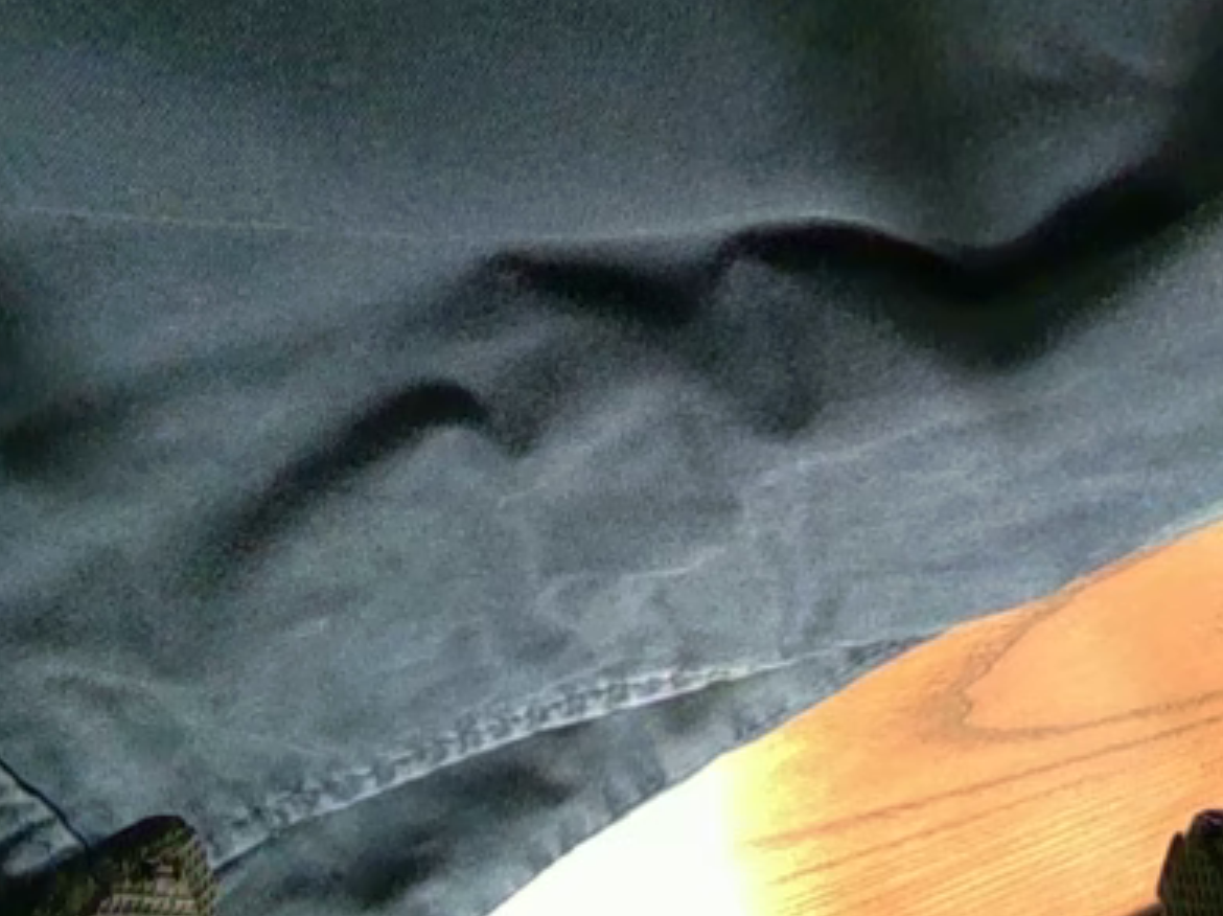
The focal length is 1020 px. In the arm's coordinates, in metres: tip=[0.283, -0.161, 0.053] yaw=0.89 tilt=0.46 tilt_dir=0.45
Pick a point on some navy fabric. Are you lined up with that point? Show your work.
Navy fabric: at (559, 352)
Where the gripper would land: (507, 513)
Offset right in the image ≈ 0.009 m
Offset up in the image ≈ 0.022 m
Image right, in the arm's axes = (cos(yaw), sin(yaw)) = (cos(0.89), sin(0.89)) = (0.629, 0.777)
Image up, in the arm's axes = (-sin(yaw), cos(yaw)) = (-0.777, 0.629)
Move = offset right * image right + offset up * image up = 0.009 * (0.629, 0.777) + 0.022 * (-0.777, 0.629) = (-0.011, 0.021) m
Goal = tip + move = (0.283, -0.161) + (-0.011, 0.021) = (0.272, -0.140) m
Length of the move = sqrt((-0.011)^2 + 0.021^2) = 0.024 m
Lined up (within 0.02 m)? 0.024 >= 0.02, so no
